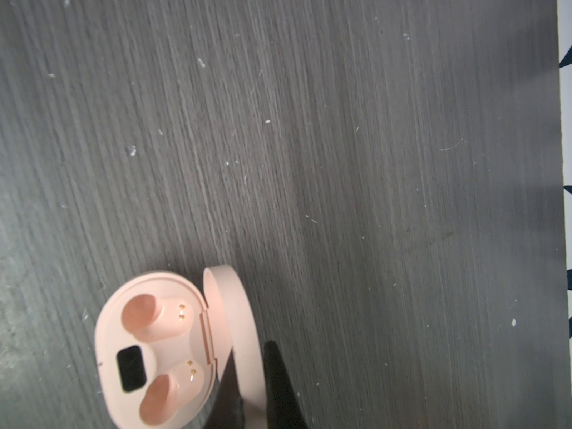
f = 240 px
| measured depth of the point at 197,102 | 11.6 centimetres. |
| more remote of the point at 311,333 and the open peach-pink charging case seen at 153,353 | The point at 311,333. |
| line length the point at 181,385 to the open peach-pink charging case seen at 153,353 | 1.9 centimetres. |
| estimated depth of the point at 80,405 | 9.6 centimetres. |
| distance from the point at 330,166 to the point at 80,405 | 17.1 centimetres. |
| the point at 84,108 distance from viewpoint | 9.4 centimetres. |
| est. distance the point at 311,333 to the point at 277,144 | 10.9 centimetres. |
